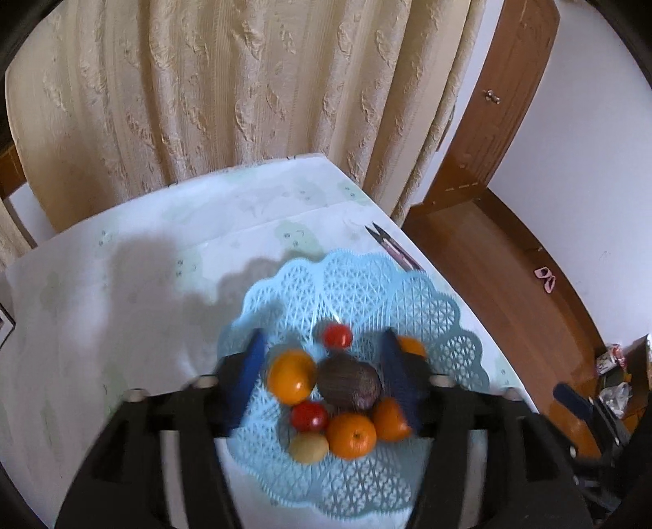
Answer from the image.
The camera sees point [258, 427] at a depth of 14.7 cm.
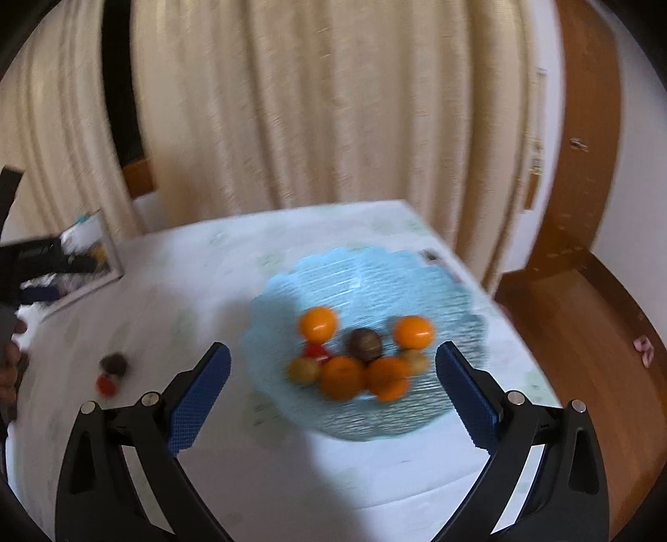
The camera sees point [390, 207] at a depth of 50.2 cm.
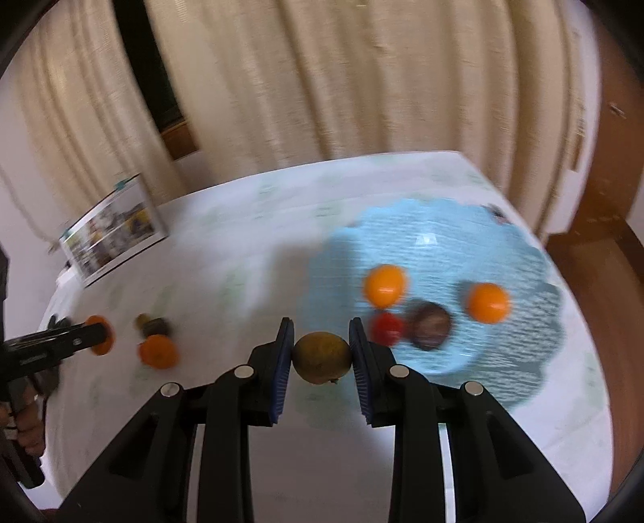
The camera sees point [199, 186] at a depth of 77.1 cm.
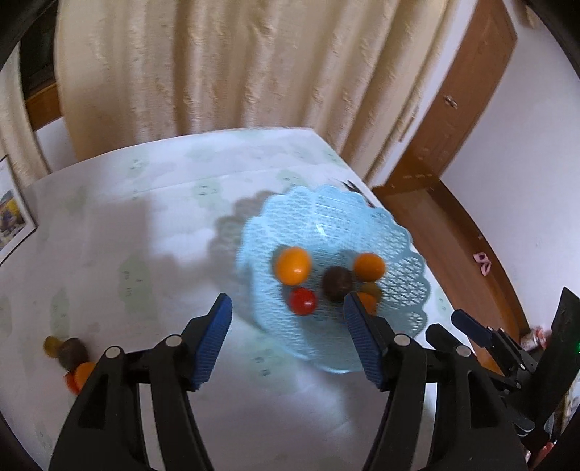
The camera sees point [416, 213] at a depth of 166.0 cm.
